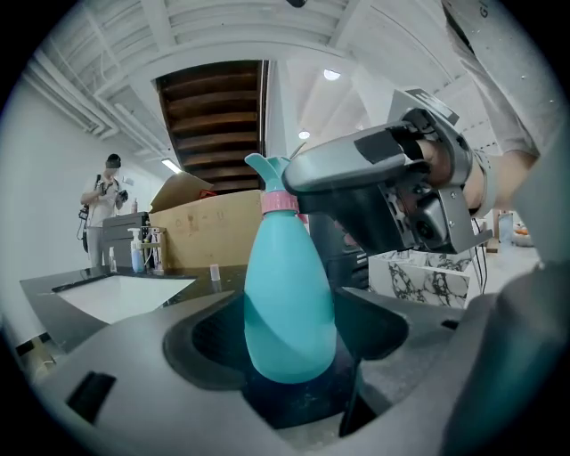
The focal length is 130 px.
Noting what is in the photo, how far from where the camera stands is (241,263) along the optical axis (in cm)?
49.8

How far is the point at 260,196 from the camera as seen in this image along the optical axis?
18.95 inches

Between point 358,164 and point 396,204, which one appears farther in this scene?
point 396,204

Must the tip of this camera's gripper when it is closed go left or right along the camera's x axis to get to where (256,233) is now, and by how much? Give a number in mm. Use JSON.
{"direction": "left", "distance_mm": 123}

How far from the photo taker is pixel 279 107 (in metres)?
0.87

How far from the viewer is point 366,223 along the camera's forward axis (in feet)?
0.40

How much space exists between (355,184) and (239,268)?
0.47 meters

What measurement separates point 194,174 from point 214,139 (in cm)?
73.1

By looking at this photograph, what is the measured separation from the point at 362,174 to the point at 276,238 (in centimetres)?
6.5

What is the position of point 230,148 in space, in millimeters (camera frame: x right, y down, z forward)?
(-837, -1148, 1738)

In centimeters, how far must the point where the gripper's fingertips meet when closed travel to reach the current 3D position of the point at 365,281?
105.1

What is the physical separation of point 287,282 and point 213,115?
213.2 cm

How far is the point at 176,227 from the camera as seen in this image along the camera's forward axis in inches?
17.51

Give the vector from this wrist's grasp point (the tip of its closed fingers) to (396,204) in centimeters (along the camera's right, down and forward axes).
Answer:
(10.7, -7.6, 0.8)

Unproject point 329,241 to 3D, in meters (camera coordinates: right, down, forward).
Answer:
(0.292, 0.110, 0.909)

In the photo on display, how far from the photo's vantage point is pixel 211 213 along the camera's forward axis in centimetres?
45.7

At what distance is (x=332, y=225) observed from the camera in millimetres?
901

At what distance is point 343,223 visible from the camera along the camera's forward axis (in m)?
0.13

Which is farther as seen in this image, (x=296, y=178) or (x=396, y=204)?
(x=396, y=204)

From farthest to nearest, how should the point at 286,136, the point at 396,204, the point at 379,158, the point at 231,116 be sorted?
the point at 231,116 > the point at 286,136 > the point at 396,204 > the point at 379,158

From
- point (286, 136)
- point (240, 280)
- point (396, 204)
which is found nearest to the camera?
point (396, 204)

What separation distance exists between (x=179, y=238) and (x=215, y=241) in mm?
161

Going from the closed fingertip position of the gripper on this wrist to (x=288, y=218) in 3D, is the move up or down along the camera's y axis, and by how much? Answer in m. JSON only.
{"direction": "up", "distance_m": 0.058}

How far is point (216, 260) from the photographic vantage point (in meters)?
0.48

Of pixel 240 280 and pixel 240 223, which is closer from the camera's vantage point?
pixel 240 280

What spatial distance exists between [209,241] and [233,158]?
1.78 meters

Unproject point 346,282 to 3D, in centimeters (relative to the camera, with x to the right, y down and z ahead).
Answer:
(41.9, 40.5, 87.1)
